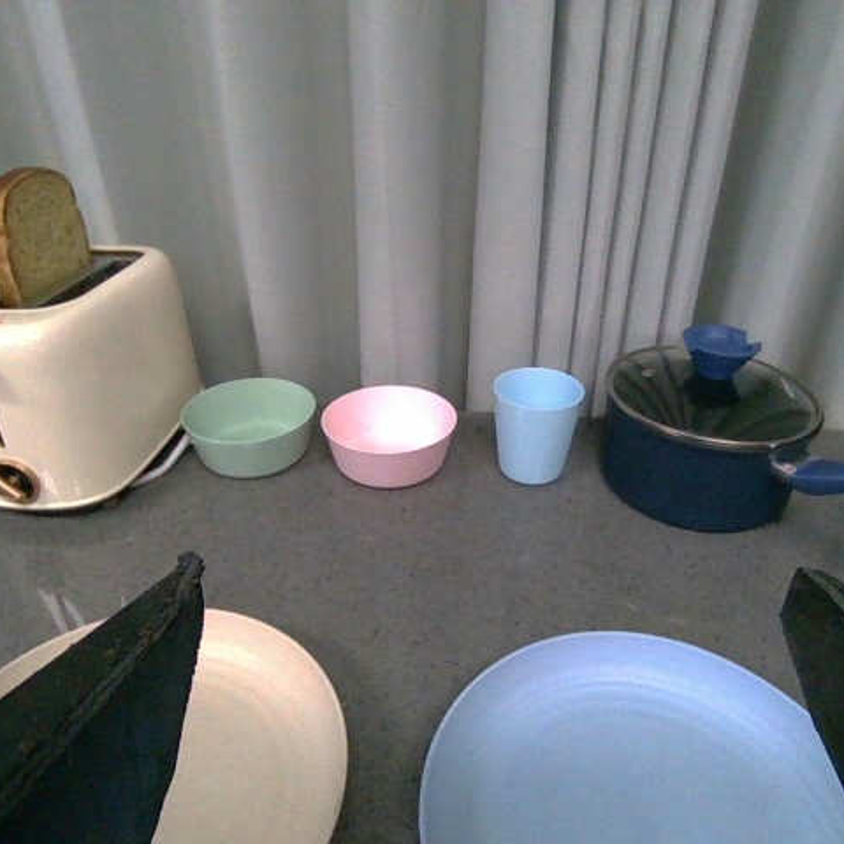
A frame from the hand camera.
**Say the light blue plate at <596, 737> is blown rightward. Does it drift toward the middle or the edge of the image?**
the edge

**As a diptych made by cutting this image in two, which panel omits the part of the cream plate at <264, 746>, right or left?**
right

